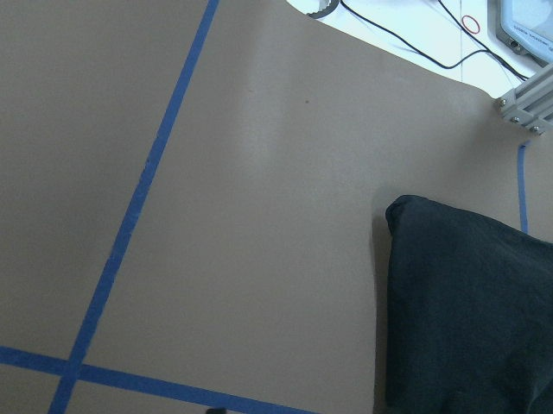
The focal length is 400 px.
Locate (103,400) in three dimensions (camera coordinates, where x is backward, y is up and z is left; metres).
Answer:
(-0.264, -0.126, 0.114)

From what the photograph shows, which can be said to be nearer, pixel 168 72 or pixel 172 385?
pixel 172 385

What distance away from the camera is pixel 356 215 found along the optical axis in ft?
1.253

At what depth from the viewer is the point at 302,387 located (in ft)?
1.014

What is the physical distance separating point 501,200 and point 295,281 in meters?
0.274

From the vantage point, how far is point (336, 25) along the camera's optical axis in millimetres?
621

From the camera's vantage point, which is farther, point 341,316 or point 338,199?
point 338,199

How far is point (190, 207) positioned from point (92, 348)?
12.5 centimetres

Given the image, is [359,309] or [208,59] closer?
[359,309]

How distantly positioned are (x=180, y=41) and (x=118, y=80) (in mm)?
75

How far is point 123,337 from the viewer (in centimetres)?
28.1

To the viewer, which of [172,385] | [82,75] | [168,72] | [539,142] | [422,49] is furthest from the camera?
[422,49]

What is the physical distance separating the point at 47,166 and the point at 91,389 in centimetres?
16.5

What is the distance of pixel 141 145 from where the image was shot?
33.5cm

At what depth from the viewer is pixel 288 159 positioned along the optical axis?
378 millimetres

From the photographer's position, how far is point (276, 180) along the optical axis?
366 mm

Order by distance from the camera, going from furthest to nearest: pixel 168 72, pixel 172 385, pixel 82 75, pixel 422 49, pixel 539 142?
pixel 422 49 > pixel 539 142 > pixel 168 72 > pixel 82 75 > pixel 172 385

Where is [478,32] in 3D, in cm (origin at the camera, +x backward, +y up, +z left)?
(-73.8, 32.7, -37.1)

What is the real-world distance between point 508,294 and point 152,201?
348mm

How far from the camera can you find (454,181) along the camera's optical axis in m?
0.440

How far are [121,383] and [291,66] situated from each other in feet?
1.076

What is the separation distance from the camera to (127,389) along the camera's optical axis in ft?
0.887

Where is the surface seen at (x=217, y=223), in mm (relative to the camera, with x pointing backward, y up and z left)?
(-333, -12, 49)
